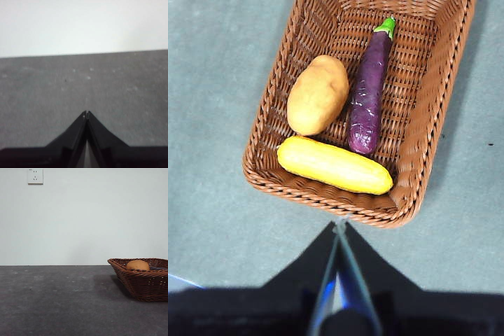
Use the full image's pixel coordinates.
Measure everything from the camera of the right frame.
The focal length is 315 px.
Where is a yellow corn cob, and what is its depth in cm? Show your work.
Position in the image: (334, 165)
Edges: (278, 148), (393, 185)
Apparent size = √((393 - 278)² + (185 - 148)²) = 121 px
True size ≈ 13.1 cm
Distance from the camera = focal length × true size / apparent size = 315 × 13.1 / 121 = 34.1 cm
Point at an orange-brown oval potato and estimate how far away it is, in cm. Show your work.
Position in the image: (318, 94)
Edges: (298, 134), (337, 58)
Apparent size = √((337 - 298)² + (134 - 58)²) = 85 px
True size ≈ 9.1 cm
Distance from the camera = focal length × true size / apparent size = 315 × 9.1 / 85 = 33.7 cm
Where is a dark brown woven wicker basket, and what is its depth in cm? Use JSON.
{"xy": [432, 105], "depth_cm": 32.3}
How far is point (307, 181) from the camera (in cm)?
35.4
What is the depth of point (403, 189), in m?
0.323
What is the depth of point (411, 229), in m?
0.361
